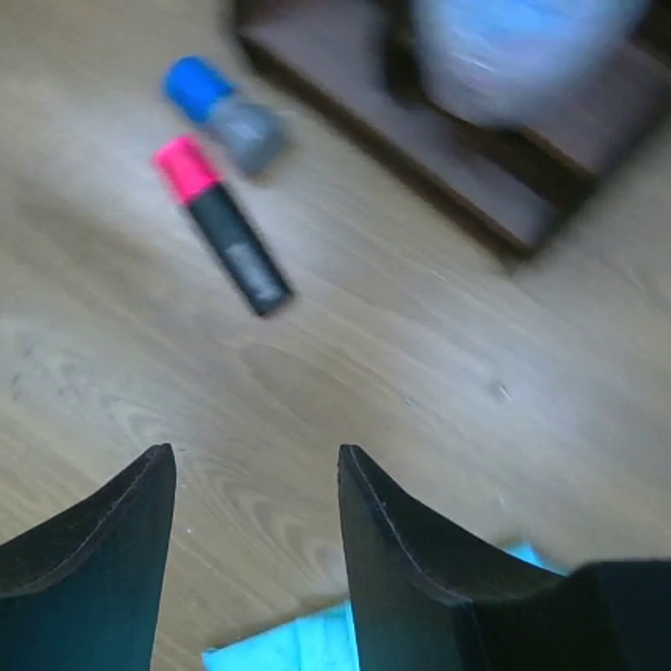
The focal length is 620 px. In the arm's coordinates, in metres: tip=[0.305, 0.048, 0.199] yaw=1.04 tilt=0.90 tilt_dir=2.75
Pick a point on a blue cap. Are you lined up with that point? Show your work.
Blue cap: at (192, 85)
Where the gripper would land, going straight down: (325, 419)
Gap right in the picture ≈ -0.063 m
Gap up in the picture ≈ 0.175 m
Picture right, in the arm's axes = (cos(yaw), sin(yaw)) = (cos(1.04), sin(1.04)) = (0.506, 0.862)
Picture up, in the arm's axes = (-sin(yaw), cos(yaw)) = (-0.862, 0.506)
Move = gap right × picture right + gap up × picture up = -0.063 × (0.506, 0.862) + 0.175 × (-0.862, 0.506) = (-0.183, 0.034) m
New position = tip + move = (0.305, 0.048) + (-0.183, 0.034) = (0.122, 0.082) m
Length of the move = √((-0.183)² + 0.034²) = 0.186 m
Lined up (within 0.02 m)? 0.186 ≥ 0.02, so no
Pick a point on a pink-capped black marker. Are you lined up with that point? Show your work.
Pink-capped black marker: at (192, 178)
Where the gripper would land, going straight down: (325, 419)
Gap right in the picture ≈ -0.067 m
Gap up in the picture ≈ 0.130 m
Picture right, in the arm's axes = (cos(yaw), sin(yaw)) = (cos(1.04), sin(1.04)) = (0.506, 0.862)
Picture up, in the arm's axes = (-sin(yaw), cos(yaw)) = (-0.862, 0.506)
Move = gap right × picture right + gap up × picture up = -0.067 × (0.506, 0.862) + 0.130 × (-0.862, 0.506) = (-0.146, 0.008) m
New position = tip + move = (0.305, 0.048) + (-0.146, 0.008) = (0.159, 0.056) m
Length of the move = √((-0.146)² + 0.008²) = 0.146 m
Lined up (within 0.02 m)? 0.146 ≥ 0.02, so no
